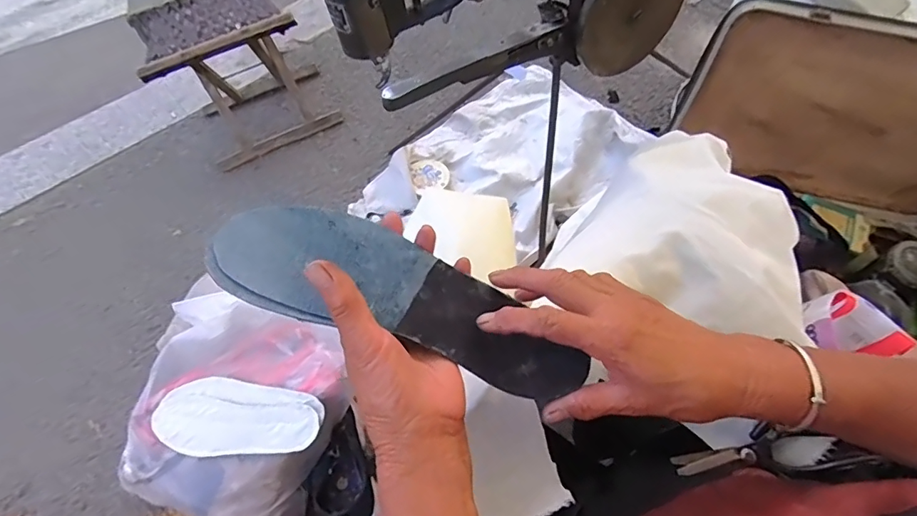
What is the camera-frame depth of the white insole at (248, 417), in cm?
70.7
